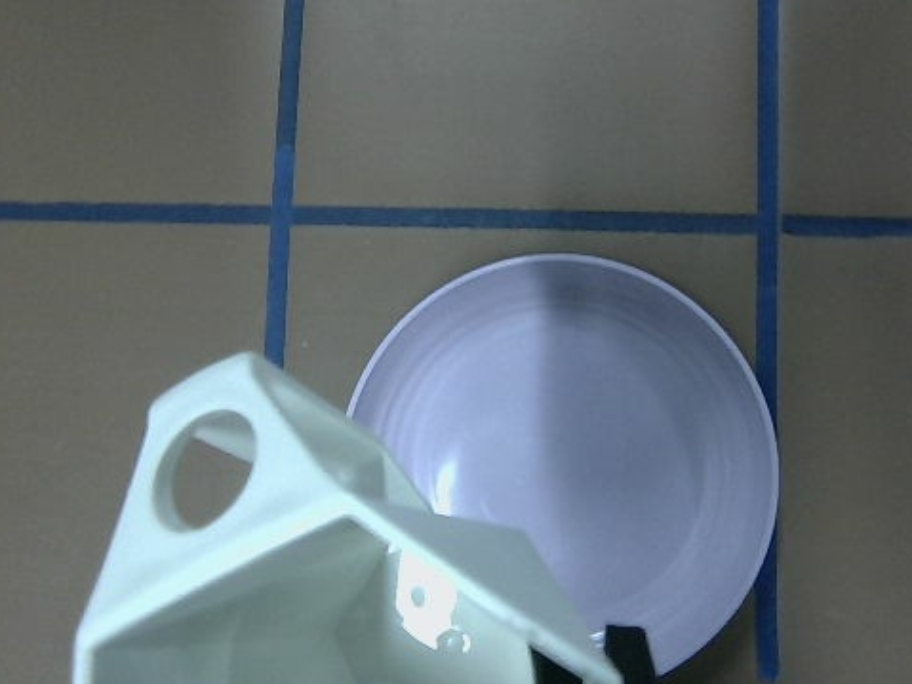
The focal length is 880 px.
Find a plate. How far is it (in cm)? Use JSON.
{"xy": [560, 399], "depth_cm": 42.0}
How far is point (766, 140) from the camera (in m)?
0.431
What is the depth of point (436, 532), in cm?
16.3
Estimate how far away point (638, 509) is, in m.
0.414
